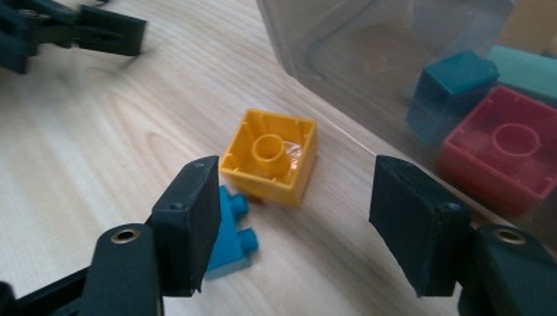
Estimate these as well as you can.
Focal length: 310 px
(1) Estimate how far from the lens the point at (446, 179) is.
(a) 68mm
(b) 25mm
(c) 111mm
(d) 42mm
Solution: c
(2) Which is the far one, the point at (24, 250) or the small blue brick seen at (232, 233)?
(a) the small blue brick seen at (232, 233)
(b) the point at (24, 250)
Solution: b
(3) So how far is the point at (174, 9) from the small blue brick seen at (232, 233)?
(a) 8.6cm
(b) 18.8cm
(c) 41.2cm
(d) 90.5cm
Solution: b
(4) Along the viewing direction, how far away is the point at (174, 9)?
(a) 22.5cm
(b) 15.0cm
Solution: a
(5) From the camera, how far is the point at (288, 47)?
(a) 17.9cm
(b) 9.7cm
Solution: a
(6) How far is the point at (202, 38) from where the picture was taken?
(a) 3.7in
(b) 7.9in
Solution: b
